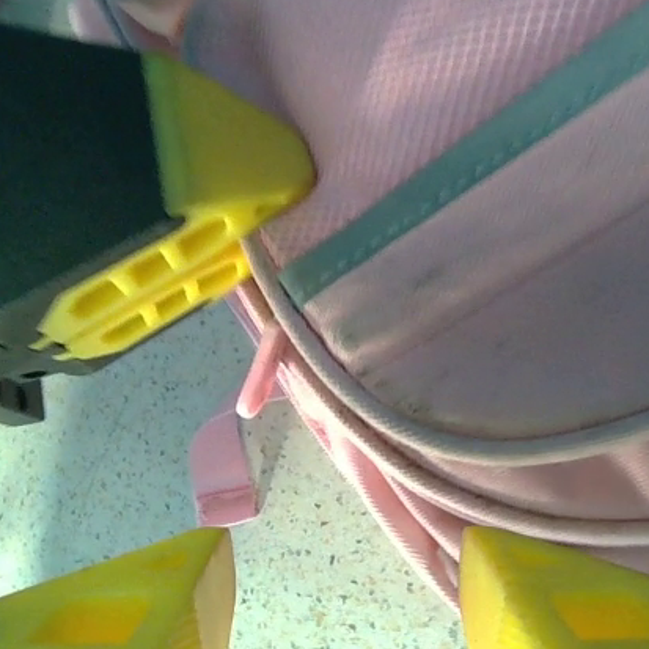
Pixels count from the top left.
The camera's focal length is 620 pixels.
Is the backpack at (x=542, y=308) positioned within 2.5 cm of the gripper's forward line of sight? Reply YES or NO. NO.
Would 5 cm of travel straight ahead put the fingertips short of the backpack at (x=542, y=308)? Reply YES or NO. NO.
